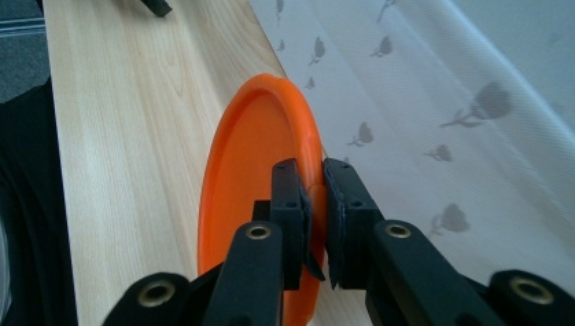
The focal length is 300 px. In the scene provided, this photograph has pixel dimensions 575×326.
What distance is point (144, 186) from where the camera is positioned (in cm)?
28.7

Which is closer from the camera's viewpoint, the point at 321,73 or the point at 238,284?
the point at 238,284

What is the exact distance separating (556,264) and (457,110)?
0.288ft

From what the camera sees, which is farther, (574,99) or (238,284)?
(574,99)

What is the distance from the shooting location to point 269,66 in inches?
15.14

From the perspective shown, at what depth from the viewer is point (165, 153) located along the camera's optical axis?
30.6 centimetres

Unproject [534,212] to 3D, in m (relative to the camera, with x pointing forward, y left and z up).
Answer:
(0.145, -0.121, -0.024)

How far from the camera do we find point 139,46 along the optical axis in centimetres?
36.6

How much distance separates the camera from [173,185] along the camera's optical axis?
29.2 cm

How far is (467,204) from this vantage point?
0.586ft

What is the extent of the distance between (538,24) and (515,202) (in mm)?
323

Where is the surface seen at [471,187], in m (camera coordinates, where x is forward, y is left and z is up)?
(0.173, -0.107, -0.014)

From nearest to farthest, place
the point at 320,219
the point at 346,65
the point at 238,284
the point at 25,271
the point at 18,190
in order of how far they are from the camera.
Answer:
the point at 238,284, the point at 320,219, the point at 346,65, the point at 25,271, the point at 18,190

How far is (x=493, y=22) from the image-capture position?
0.391 metres

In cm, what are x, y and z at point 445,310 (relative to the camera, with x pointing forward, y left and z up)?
(5.0, -2.6, -2.5)

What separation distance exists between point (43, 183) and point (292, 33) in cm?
33.0

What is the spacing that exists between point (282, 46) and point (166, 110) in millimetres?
155

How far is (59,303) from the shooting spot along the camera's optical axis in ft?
0.963

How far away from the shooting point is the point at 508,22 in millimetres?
376

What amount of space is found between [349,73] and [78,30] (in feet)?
1.112

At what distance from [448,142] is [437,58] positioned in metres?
0.049

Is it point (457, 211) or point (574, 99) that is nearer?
point (457, 211)

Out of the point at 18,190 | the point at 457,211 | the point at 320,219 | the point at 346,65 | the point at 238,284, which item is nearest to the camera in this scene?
the point at 238,284
